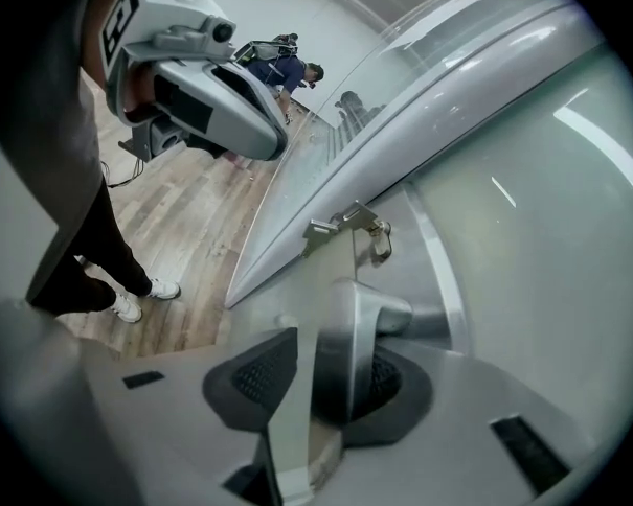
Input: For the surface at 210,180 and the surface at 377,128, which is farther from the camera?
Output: The surface at 210,180
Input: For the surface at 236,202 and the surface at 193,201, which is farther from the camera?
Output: The surface at 236,202
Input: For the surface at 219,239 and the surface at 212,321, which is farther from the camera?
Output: The surface at 219,239
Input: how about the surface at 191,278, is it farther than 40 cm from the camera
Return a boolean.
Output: True
